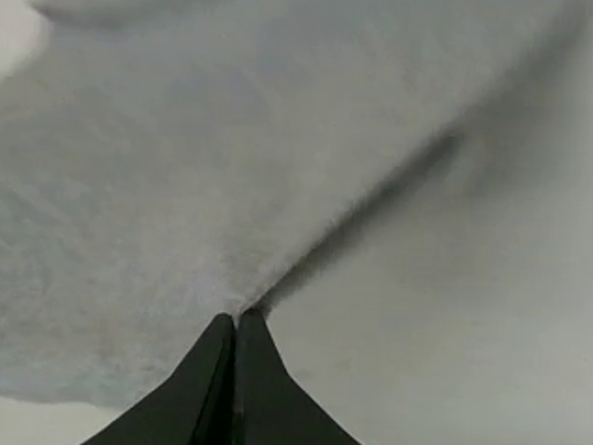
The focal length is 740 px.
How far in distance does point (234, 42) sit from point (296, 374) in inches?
7.12

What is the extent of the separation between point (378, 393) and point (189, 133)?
17.5cm

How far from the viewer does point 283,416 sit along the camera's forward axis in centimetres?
9.1

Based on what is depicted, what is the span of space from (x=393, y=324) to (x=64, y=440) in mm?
270

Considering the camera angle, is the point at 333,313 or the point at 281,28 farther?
the point at 281,28

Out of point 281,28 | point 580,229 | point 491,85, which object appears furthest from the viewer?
point 281,28

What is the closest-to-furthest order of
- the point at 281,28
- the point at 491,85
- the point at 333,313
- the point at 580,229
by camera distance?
1. the point at 580,229
2. the point at 491,85
3. the point at 333,313
4. the point at 281,28

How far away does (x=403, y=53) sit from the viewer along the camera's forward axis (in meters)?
0.331

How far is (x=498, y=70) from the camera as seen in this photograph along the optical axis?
304mm

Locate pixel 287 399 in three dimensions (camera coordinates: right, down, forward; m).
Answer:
(-0.001, 0.024, 0.098)

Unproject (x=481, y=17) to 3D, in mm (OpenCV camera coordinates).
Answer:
(77, -85, 311)

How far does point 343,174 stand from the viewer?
341mm

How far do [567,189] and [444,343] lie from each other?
0.255 feet

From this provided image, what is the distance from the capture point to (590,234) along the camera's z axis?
27.1 centimetres

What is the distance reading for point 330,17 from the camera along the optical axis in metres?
0.361

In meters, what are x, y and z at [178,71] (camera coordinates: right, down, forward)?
(-0.068, -0.087, 0.423)

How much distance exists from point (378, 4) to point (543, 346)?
0.170 metres

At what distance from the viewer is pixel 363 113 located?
0.339 metres

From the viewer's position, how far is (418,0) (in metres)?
0.331

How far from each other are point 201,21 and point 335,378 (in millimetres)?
219

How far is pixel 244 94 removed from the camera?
0.386 metres

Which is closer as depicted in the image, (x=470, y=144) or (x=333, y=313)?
(x=470, y=144)

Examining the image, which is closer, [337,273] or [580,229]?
[580,229]
